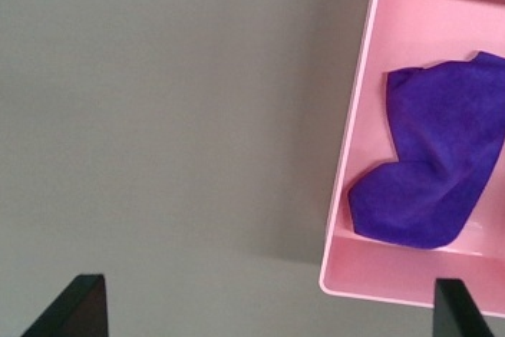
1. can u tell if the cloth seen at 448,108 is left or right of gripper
right
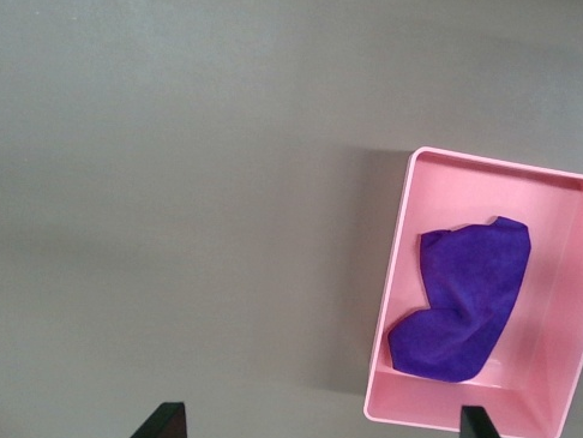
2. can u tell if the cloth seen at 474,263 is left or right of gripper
right
